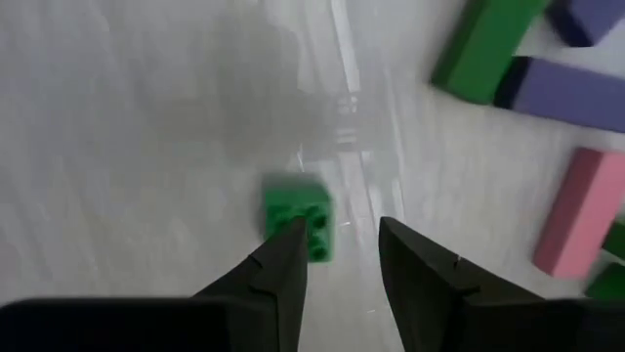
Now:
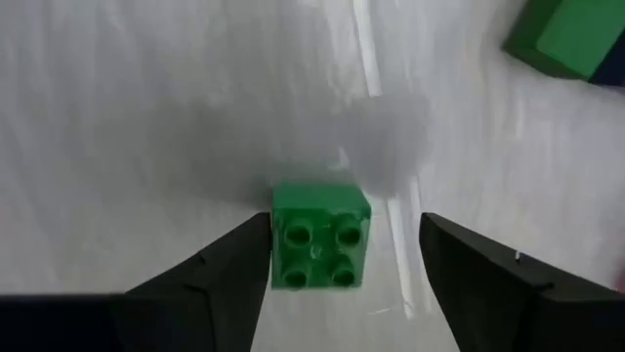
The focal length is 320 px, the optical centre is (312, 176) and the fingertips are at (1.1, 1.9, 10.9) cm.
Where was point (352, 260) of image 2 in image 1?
[323, 236]
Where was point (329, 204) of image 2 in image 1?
[303, 200]
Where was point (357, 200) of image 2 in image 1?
[323, 195]
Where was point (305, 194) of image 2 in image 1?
[285, 190]
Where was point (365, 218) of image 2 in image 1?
[331, 207]
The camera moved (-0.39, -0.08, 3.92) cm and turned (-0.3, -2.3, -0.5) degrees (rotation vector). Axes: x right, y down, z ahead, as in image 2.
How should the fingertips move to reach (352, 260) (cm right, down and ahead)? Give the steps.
In image 1: (323, 236)
Lens distortion: small
Corrected for the turn = (323, 236) rotated by (0.3, 2.3, 0.5) degrees = (335, 235)
Parallax in y = 235 - 260 = -25 px
Pixels from centre = 235 - 176 = 59 px
Depth = (focal length * move down - pixels from centre * move ahead) / parallax = (320 * (-0.08) - 59 * 3.92) / (-25) = (-25.6 - 231.28) / (-25) = -256.88 / (-25) = 10.3 cm
Right of the camera = (x - centre x) * depth / focal length = (352 - 312) * 10.3 / 320 = 1.3 cm
Down from the camera = (y - centre y) * depth / focal length = (260 - 176) * 10.3 / 320 = 2.7 cm
From the fingertips = (right, down, depth) - fingertips = (1.3, 2.7, 10.3) - (1.1, 1.9, 10.9) = (0.2, 0.8, -0.6) cm
Would closing now pinch that exact spot? yes
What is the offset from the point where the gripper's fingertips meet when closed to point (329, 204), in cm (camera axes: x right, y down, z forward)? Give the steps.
In image 1: (303, 200)
Lens distortion: small
Corrected for the turn = (303, 200) rotated by (0.3, 2.3, 0.5) degrees = (316, 198)
Parallax in x = 316 - 329 = -13 px
Pixels from centre = 316 - 312 = 4 px
Depth = (focal length * move right - pixels from centre * move ahead) / parallax = (320 * (-0.39) - 4 * 3.92) / (-13) = (-124.8 - 15.68) / (-13) = -140.48 / (-13) = 10.8 cm
Right of the camera = (x - centre x) * depth / focal length = (329 - 312) * 10.8 / 320 = 0.6 cm
Down from the camera = (y - centre y) * depth / focal length = (204 - 176) * 10.8 / 320 = 0.9 cm
From the fingertips = (right, down, depth) - fingertips = (0.6, 0.9, 10.8) - (1.1, 1.9, 10.9) = (-0.5, -1.0, -0.1) cm
Would closing now pinch that exact spot? yes
